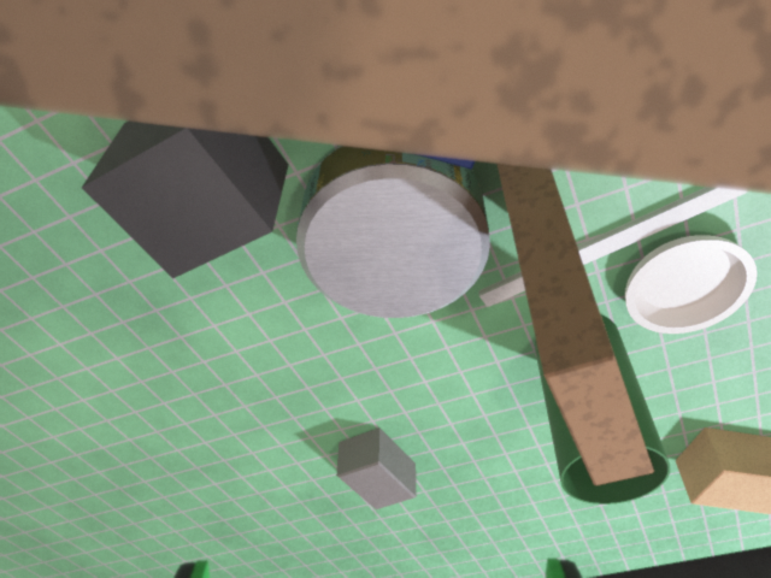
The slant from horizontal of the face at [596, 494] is 89°.
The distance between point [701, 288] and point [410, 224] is 16.8 centimeters.
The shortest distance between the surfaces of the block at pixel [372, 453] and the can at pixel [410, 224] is 12.7 centimeters.
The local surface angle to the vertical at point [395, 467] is 1°.
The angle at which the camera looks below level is 49°.
